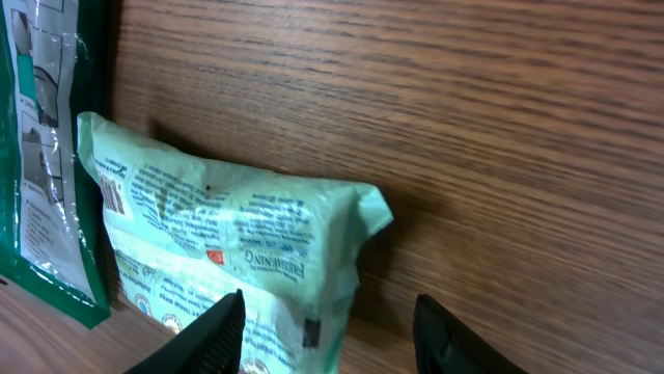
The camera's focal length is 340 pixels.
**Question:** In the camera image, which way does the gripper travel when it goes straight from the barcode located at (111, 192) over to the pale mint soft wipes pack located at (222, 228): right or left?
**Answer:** Right.

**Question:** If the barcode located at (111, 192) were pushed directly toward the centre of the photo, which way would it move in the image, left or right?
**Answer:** Right.

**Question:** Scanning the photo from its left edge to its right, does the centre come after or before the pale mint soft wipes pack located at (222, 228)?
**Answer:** After.

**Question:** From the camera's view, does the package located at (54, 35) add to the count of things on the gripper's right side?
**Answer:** No.

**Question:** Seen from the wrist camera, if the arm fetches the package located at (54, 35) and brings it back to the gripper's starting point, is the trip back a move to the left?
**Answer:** No.

